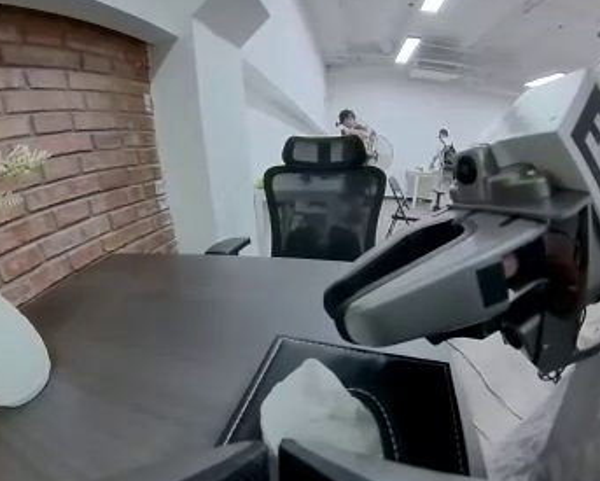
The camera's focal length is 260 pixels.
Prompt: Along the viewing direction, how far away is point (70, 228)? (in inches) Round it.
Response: I'd estimate 22 inches.

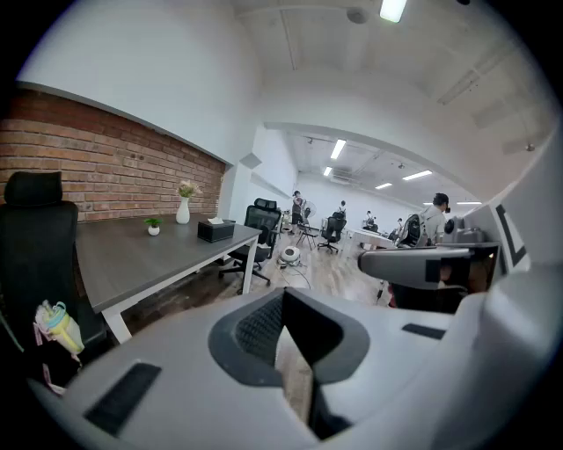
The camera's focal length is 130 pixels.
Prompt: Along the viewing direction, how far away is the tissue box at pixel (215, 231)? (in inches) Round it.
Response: I'd estimate 28 inches.

